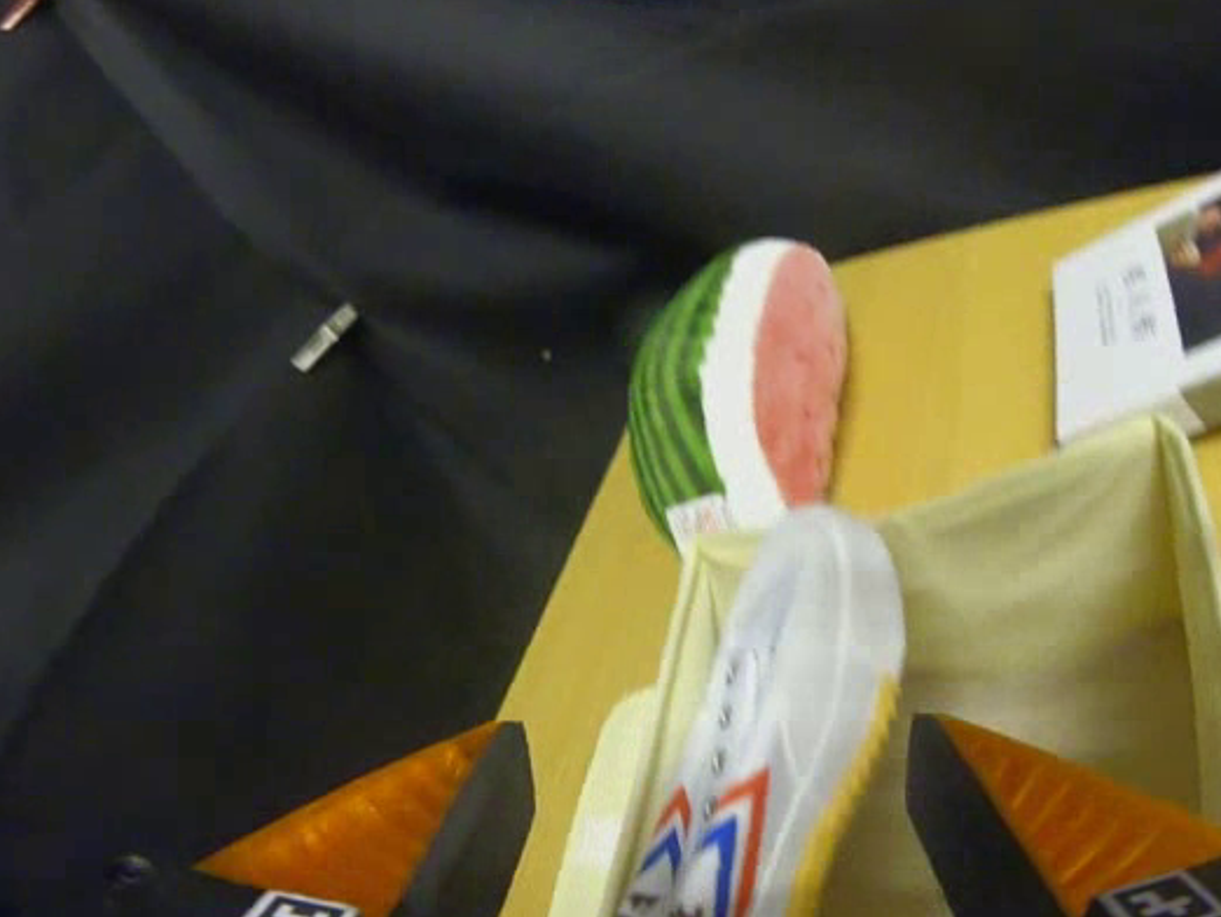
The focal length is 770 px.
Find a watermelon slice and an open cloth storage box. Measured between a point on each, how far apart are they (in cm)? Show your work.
Watermelon slice: pixel (740, 387), depth ≈ 49.8 cm
Open cloth storage box: pixel (1077, 616), depth ≈ 30.6 cm
Difference across the image ≈ 19.3 cm
Depth difference = 49.8 - 30.6 = 19.2 cm
Distance = √(difference across the image² + depth difference²) = √(19.3² + 19.2²) = 27.2 cm
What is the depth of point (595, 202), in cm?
79.5
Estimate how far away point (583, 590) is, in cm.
62.5
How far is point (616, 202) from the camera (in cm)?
79.2
